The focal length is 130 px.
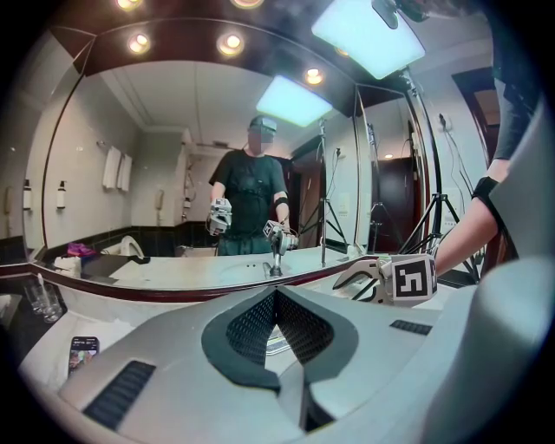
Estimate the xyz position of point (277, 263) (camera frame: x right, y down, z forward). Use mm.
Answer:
(8, 169, 504)

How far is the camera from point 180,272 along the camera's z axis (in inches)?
22.80

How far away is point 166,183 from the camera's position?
4.268 ft

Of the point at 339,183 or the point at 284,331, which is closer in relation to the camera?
the point at 284,331

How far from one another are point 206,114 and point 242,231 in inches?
60.00

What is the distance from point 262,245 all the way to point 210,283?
0.52m

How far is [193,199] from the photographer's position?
2015mm

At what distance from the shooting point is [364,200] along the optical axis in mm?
878

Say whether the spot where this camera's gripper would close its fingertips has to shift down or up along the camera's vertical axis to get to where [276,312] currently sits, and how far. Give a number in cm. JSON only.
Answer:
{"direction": "down", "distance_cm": 2.5}

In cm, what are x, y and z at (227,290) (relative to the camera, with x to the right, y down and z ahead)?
(-12.2, 17.7, 29.6)

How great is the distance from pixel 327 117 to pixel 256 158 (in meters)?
0.62

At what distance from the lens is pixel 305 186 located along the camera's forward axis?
2.13 meters

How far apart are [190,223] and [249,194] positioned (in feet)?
5.80

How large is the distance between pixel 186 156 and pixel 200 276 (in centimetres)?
191.7

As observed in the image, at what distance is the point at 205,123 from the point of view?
1357 mm

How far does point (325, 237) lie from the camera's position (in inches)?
28.03

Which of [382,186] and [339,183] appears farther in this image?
[339,183]

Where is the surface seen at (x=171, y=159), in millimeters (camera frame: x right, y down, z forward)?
(-1323, -782, 1301)

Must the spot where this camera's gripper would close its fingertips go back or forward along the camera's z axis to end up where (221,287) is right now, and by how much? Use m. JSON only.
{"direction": "forward", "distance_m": 0.182}

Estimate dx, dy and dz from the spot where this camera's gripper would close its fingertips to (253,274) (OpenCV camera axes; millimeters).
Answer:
(-128, 235, 557)

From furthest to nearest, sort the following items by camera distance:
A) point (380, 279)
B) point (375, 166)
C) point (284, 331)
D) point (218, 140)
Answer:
point (218, 140) → point (375, 166) → point (380, 279) → point (284, 331)

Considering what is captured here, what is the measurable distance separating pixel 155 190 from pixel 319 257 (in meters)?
1.93

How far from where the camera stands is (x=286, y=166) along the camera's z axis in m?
2.19

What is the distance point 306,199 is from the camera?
2129mm

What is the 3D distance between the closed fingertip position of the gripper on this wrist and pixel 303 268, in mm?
675

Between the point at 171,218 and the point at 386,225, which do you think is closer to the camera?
the point at 386,225

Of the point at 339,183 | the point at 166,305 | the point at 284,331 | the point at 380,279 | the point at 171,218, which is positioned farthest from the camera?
the point at 171,218
